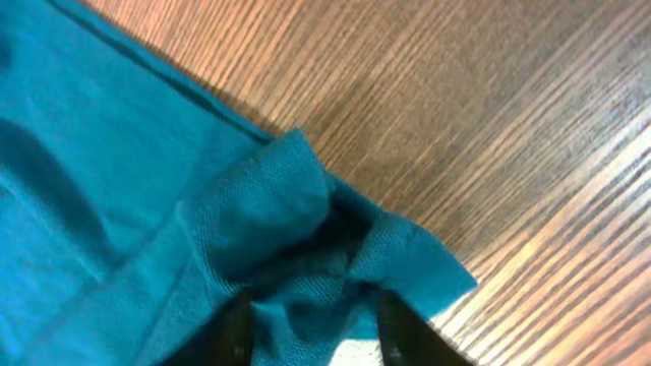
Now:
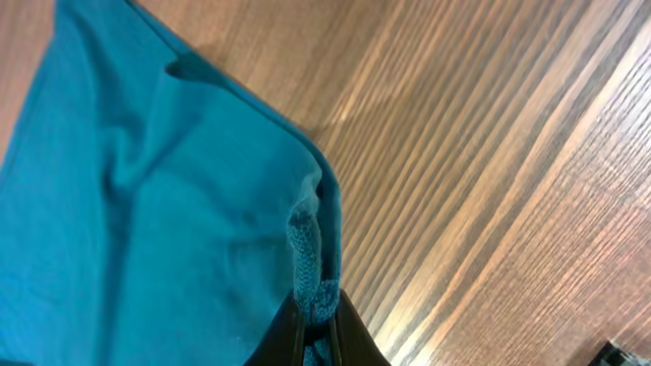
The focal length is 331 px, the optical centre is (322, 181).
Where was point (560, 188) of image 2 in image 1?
out of view
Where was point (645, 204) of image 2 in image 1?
out of view
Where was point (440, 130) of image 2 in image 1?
out of view
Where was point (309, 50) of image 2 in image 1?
[479, 101]
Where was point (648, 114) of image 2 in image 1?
out of view
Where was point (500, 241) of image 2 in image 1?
out of view
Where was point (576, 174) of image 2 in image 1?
out of view
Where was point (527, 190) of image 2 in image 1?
out of view
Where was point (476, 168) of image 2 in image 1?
out of view
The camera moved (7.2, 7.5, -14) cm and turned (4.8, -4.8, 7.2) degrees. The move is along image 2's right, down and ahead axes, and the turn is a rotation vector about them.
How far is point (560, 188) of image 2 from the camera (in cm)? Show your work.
Same point in image 1: out of view, so can't triangulate
Depth ≈ 21.1 cm
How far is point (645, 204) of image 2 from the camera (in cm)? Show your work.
Same point in image 1: out of view, so can't triangulate
Depth ≈ 19.8 cm
